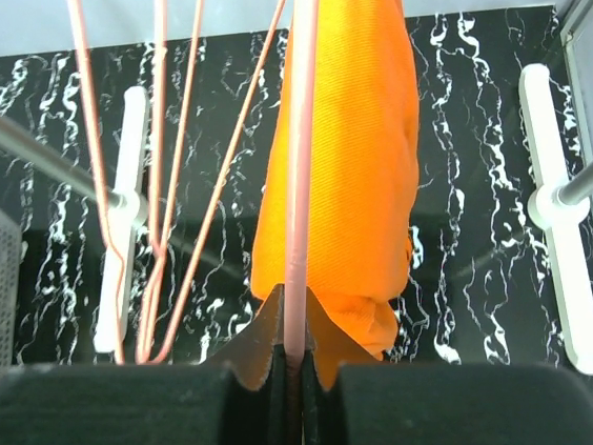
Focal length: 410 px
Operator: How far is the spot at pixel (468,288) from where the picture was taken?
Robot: about 48.0 cm
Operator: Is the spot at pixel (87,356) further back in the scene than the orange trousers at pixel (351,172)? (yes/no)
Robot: yes
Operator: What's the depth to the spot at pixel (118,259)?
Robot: about 53.5 cm
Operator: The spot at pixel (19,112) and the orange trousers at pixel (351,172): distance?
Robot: about 69.2 cm
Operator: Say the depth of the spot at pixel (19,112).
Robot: about 66.1 cm
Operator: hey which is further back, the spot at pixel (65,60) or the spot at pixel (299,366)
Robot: the spot at pixel (65,60)
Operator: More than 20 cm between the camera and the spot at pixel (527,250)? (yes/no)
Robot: yes
